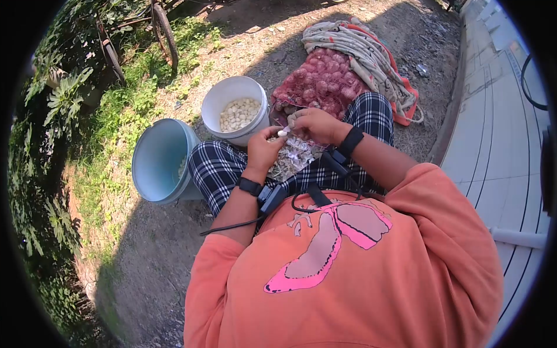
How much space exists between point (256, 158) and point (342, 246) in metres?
0.247

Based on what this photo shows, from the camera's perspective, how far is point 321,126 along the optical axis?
0.334m

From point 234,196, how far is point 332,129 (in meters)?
0.230

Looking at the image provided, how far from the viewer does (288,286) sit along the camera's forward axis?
0.573 ft

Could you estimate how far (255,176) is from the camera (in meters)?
0.361

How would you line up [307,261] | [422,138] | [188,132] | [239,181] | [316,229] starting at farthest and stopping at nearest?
1. [422,138]
2. [188,132]
3. [239,181]
4. [316,229]
5. [307,261]

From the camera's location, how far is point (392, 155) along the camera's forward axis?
0.944ft

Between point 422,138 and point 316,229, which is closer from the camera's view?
point 316,229

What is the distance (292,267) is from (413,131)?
3.207 ft

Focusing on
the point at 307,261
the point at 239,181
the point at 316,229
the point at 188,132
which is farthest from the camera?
the point at 188,132

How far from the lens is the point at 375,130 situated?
15.03 inches

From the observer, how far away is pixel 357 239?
18.5cm

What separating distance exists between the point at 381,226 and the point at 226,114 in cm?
79.0

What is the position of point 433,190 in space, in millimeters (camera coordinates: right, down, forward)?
(233, 26, 197)

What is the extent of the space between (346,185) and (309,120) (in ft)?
0.585

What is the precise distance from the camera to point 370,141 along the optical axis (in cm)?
30.0

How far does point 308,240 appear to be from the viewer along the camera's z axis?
23.2 cm

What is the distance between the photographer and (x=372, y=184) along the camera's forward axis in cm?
37.4

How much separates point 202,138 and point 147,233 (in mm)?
669

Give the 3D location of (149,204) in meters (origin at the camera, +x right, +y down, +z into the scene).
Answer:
(-0.775, 0.184, 0.871)

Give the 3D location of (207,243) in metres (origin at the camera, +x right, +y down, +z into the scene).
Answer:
(-0.127, 0.124, 0.289)

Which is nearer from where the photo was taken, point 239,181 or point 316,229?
point 316,229

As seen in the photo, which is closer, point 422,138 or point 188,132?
point 188,132
